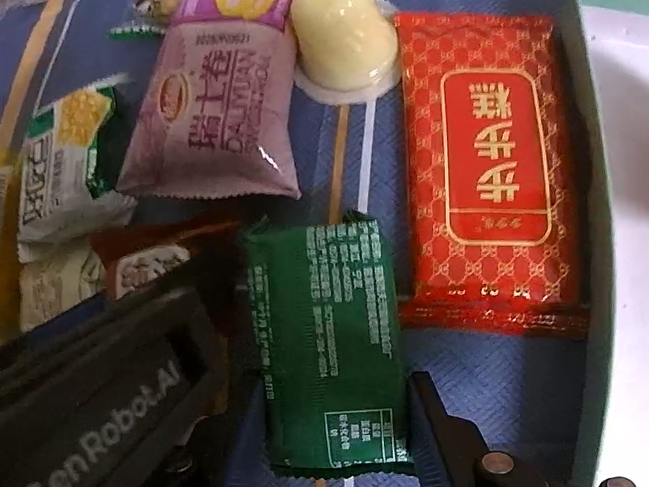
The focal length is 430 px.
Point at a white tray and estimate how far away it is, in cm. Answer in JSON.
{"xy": [593, 211], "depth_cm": 10.4}
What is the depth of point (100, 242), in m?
0.14
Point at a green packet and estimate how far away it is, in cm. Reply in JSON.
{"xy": [334, 335], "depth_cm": 10.8}
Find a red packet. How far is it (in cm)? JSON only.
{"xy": [490, 168], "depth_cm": 12.0}
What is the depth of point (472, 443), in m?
0.08
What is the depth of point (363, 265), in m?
0.11
